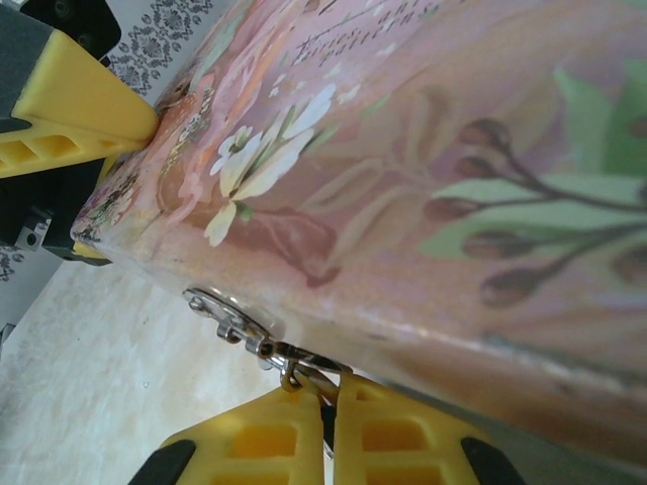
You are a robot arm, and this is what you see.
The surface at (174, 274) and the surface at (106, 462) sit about 197 millimetres from each other.
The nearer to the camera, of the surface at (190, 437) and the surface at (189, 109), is the surface at (190, 437).
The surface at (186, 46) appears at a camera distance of 670 millimetres.
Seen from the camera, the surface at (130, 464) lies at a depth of 199 millimetres.
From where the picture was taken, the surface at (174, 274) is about 80 millimetres away.
